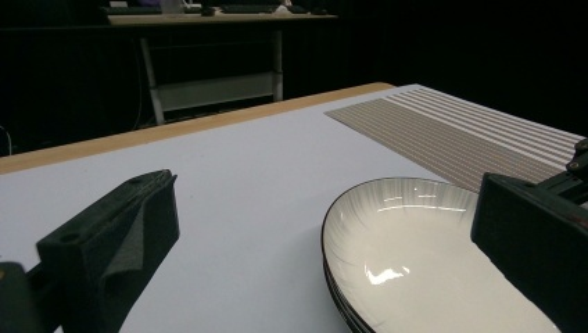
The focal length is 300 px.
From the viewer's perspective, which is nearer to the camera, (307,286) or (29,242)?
(307,286)

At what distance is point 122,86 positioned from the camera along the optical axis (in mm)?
1550

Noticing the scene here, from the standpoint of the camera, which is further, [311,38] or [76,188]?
[311,38]

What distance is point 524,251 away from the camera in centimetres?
7.1

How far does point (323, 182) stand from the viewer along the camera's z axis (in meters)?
0.36

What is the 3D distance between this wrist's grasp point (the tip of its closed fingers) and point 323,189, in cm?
23.4

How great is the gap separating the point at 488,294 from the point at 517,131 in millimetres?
383

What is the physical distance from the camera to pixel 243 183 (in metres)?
0.35

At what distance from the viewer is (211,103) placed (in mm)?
1748

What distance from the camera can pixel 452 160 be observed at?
0.41 meters

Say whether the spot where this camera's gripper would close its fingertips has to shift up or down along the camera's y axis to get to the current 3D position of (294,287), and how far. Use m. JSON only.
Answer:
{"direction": "down", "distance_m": 0.087}

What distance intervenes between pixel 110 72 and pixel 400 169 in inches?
62.35

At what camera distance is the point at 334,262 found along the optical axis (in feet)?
0.72

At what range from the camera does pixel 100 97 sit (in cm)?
140.8

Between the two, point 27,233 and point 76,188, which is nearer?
point 27,233

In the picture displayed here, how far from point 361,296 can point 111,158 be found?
35.0 cm

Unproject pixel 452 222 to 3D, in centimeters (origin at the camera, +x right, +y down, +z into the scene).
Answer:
(14.7, 5.2, 27.8)

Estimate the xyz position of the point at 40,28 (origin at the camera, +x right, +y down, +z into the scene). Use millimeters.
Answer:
(-783, -428, 924)

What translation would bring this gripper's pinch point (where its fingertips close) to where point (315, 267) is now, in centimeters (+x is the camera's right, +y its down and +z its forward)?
(0.8, 7.7, 14.0)

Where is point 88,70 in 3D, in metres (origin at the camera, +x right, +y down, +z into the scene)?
(-0.927, -0.436, 1.342)

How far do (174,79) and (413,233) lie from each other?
163.8 centimetres

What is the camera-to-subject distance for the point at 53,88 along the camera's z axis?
1.36 metres

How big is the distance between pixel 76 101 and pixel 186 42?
0.60 m

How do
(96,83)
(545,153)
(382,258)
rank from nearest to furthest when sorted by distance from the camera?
(382,258)
(545,153)
(96,83)

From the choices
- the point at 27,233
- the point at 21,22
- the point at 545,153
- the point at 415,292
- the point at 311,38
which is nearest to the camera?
the point at 415,292

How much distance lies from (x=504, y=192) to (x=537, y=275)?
20mm

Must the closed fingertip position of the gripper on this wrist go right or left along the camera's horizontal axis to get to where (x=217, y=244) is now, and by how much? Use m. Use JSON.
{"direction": "left", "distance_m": 0.079}
